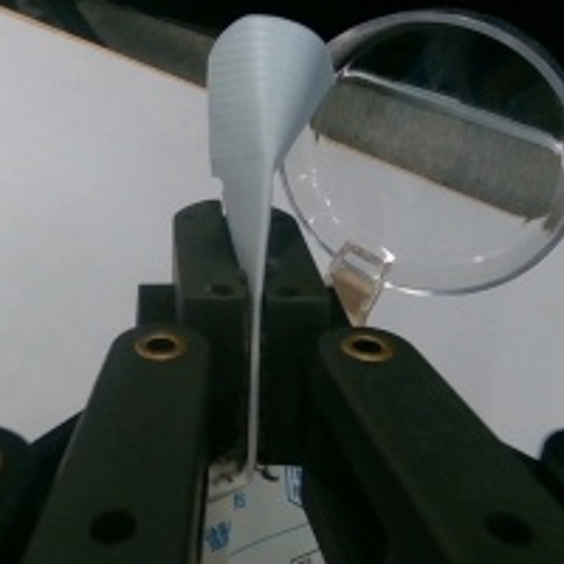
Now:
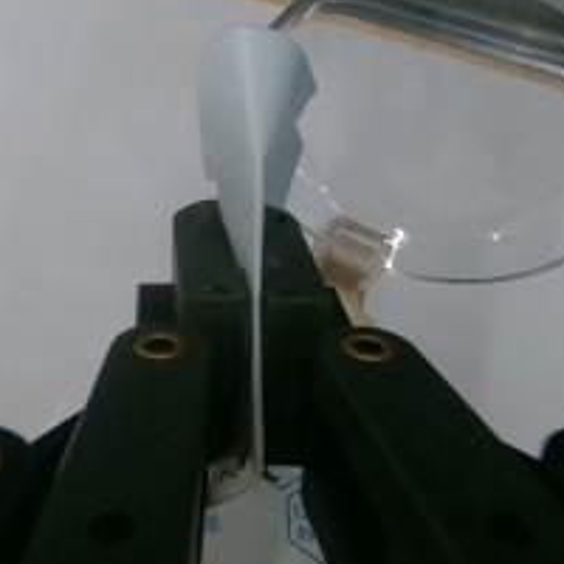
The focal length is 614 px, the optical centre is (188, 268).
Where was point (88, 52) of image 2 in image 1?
[152, 146]
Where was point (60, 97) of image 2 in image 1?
[123, 175]
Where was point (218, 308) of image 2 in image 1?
on the gripper
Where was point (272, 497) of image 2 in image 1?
[260, 539]
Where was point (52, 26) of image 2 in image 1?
[126, 123]
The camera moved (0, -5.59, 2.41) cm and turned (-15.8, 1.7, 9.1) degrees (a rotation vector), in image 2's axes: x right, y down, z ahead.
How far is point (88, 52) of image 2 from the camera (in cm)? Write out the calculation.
Match in image 1: (152, 146)
Lens distortion: small
Without the rotation = (152, 146) rotated by (15.8, -1.7, -9.1) degrees = (94, -35)
Parallax in y = -35 − 52 = -87 px
Pixels from centre = -35 − 268 = -303 px
Depth = (focal length × move down − pixels from centre × move ahead) ÷ parallax = (614 × (-5.59) − (-303) × 2.41) ÷ (-87) = (-3432.26 − (-730.23)) ÷ (-87) = -2702.03 ÷ (-87) = 31.1 cm
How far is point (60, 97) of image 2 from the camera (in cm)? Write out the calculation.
Match in image 1: (123, 175)
Lens distortion: small
Without the rotation = (123, 175) rotated by (15.8, -1.7, -9.1) degrees = (69, 4)
Parallax in y = 4 − 97 = -93 px
Pixels from centre = 4 − 268 = -264 px
Depth = (focal length × move down − pixels from centre × move ahead) ÷ parallax = (614 × (-5.59) − (-264) × 2.41) ÷ (-93) = (-3432.26 − (-636.24)) ÷ (-93) = -2796.02 ÷ (-93) = 30.1 cm
